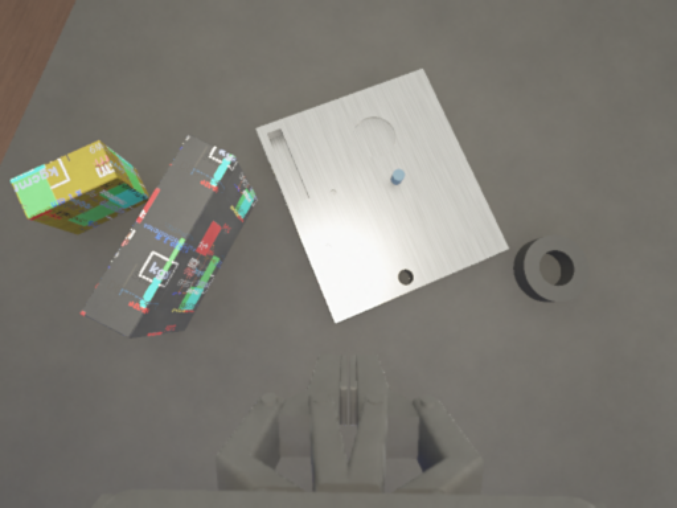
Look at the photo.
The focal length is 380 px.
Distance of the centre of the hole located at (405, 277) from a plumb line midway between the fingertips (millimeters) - 82 mm
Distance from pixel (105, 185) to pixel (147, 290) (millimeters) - 107 mm
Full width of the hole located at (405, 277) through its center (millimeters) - 15 mm
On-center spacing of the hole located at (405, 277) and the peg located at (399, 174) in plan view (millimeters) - 89 mm
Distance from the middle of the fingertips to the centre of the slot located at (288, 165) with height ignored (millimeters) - 157 mm
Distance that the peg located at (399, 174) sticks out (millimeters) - 12 mm
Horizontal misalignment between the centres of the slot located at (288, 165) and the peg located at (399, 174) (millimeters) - 98 mm
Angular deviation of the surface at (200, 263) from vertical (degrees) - 0°
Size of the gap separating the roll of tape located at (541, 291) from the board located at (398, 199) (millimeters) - 14 mm
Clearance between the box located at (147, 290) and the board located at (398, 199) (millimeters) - 22 mm
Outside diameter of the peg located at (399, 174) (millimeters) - 11 mm
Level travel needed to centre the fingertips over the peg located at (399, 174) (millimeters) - 152 mm
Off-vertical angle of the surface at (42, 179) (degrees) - 90°
